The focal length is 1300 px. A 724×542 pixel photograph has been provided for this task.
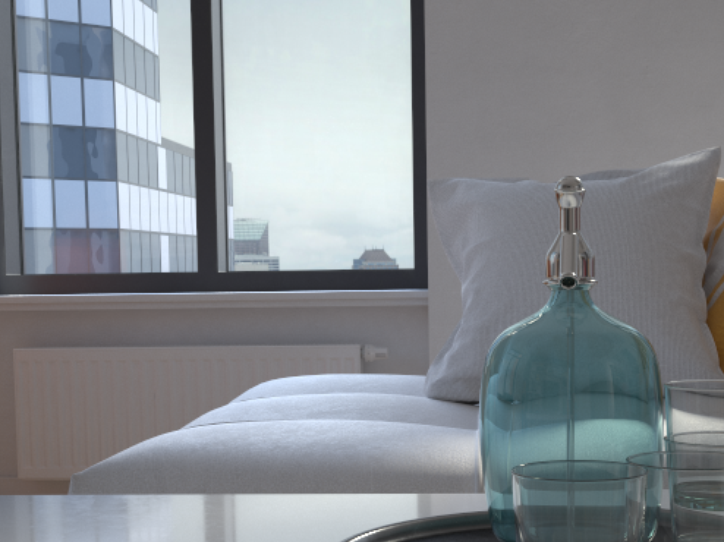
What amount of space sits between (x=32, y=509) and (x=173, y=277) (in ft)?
8.80

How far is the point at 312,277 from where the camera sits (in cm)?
374

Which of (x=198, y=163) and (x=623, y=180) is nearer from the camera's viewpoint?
(x=623, y=180)

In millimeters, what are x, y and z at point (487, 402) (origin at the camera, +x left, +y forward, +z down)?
(-88, 901, 92)

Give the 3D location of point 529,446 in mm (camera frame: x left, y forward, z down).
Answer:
(-113, 867, 118)

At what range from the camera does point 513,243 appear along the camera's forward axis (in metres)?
2.23

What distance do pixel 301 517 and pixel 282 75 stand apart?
9.64 feet

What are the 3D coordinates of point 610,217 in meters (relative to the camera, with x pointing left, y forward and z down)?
(-0.42, 2.20, -0.09)

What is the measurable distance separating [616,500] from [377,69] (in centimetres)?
324

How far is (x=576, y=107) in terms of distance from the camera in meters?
3.33

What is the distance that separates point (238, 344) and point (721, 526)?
9.39 ft

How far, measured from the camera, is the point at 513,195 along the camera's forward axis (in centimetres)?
231

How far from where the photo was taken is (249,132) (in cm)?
389

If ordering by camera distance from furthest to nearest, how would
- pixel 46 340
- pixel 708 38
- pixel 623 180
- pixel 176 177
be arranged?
pixel 176 177
pixel 46 340
pixel 708 38
pixel 623 180

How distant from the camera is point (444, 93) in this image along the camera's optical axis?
337cm

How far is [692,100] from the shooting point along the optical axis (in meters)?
3.31

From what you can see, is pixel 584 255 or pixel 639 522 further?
pixel 584 255

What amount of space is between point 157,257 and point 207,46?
2.09ft

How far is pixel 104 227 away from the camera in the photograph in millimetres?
3928

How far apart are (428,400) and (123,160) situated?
6.66 feet

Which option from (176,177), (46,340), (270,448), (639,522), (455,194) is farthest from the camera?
(176,177)

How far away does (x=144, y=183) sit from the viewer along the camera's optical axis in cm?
392

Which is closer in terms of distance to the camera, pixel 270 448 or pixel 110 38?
pixel 270 448
